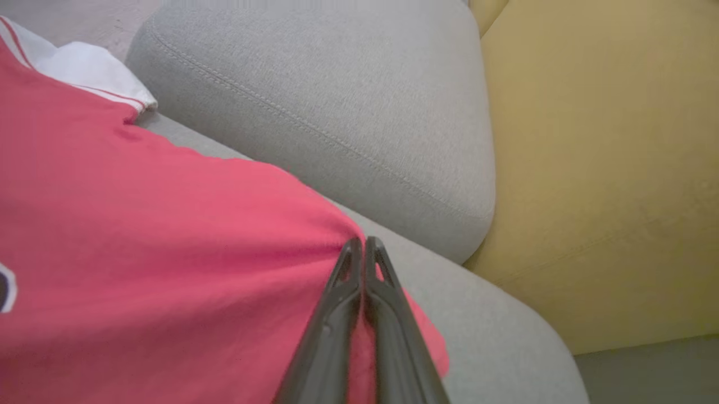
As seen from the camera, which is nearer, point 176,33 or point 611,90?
point 176,33

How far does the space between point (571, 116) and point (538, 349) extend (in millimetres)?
370

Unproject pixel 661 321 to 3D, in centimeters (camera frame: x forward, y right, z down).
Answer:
(37.9, 43.8, 14.0)

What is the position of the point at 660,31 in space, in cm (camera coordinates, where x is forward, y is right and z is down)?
(36.2, 42.9, -27.7)

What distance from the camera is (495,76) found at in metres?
0.758

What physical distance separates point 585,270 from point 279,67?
1.555ft

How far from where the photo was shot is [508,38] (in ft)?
2.675

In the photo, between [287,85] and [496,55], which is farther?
[496,55]

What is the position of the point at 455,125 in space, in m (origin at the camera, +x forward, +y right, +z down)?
(0.472, 0.163, -0.170)

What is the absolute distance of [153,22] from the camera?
1.061ft

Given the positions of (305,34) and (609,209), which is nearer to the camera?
(609,209)

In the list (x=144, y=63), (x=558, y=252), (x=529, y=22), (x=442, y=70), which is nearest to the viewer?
(x=144, y=63)

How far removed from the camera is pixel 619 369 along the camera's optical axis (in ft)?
1.553

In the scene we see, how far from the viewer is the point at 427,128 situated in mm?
422

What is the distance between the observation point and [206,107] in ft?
1.111

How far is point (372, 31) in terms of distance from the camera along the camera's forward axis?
0.487m

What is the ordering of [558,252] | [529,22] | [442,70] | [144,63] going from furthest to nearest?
1. [529,22]
2. [442,70]
3. [558,252]
4. [144,63]

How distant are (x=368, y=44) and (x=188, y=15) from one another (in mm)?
259

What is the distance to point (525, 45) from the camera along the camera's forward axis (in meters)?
0.689

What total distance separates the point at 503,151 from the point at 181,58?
545mm

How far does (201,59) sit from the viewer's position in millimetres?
318

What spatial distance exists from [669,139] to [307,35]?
0.466 m

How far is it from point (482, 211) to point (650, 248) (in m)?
0.194
